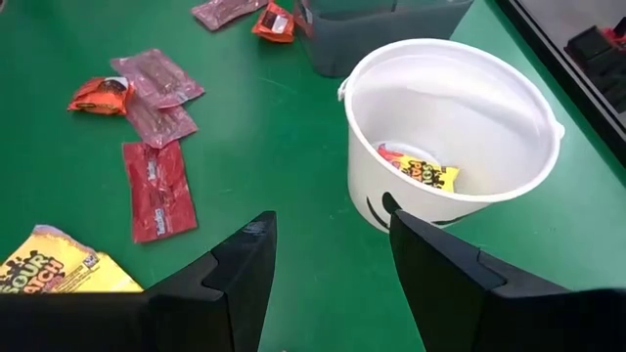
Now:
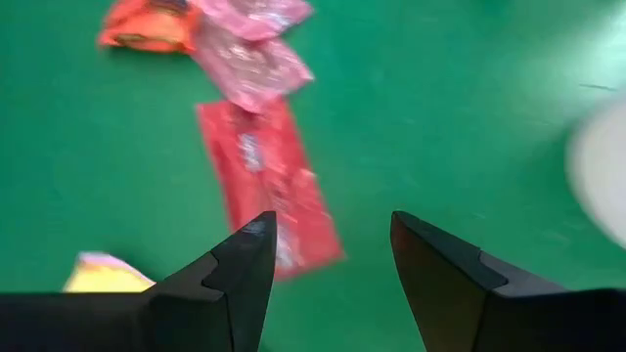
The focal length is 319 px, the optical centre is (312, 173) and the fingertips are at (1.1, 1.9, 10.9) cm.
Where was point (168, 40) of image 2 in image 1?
[110, 107]
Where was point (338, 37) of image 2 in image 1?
[218, 107]
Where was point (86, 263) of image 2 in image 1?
[39, 232]
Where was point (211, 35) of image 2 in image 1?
[139, 105]
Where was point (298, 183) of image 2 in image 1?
[177, 189]
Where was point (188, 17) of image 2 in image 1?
[124, 94]
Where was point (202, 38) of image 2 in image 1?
[133, 106]
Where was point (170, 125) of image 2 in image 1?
[105, 155]
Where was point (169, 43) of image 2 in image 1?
[110, 109]
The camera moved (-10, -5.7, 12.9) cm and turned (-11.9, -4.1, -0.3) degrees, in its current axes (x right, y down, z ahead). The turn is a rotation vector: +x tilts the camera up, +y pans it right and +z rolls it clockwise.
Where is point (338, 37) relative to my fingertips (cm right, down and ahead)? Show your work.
Same point in image 1: (218, 107)
Lens distortion: small
Corrected for the turn = (218, 107) rotated by (11.9, 4.1, 0.3) degrees = (237, 35)
Parallax in x = 237 − 338 = -101 px
Pixels from centre = 237 − 312 = -75 px
Depth = (focal length × move right − pixels from centre × move ahead) / parallax = (319 × (-10) − (-75) × 12.9) / (-101) = (-3190 − (-967.5)) / (-101) = -2222.5 / (-101) = 22.0 cm
Right of the camera = (x − centre x) × depth / focal length = (338 − 312) × 22.0 / 319 = 1.8 cm
Down from the camera = (y − centre y) × depth / focal length = (37 − 173) × 22.0 / 319 = -9.4 cm
Offset = (right, down, depth) − fingertips = (1.8, -9.4, 22.0) − (1.1, 1.9, 10.9) = (0.7, -11.3, 11.1) cm
Between the fingers? no
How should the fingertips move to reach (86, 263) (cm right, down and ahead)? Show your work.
Same point in image 1: (39, 232)
Lens distortion: small
Corrected for the turn = (39, 232) rotated by (11.9, 4.1, 0.3) degrees = (80, 162)
Parallax in y = 162 − 263 = -101 px
Pixels from centre = 162 − 173 = -11 px
Depth = (focal length × move down − pixels from centre × move ahead) / parallax = (319 × (-5.7) − (-11) × 12.9) / (-101) = (-1818.3 − (-141.9)) / (-101) = -1676.4 / (-101) = 16.6 cm
Right of the camera = (x − centre x) × depth / focal length = (86 − 312) × 16.6 / 319 = -11.8 cm
Down from the camera = (y − centre y) × depth / focal length = (263 − 173) × 16.6 / 319 = 4.7 cm
Offset = (right, down, depth) − fingertips = (-11.8, 4.7, 16.6) − (1.1, 1.9, 10.9) = (-12.9, 2.8, 5.7) cm
Between the fingers? no
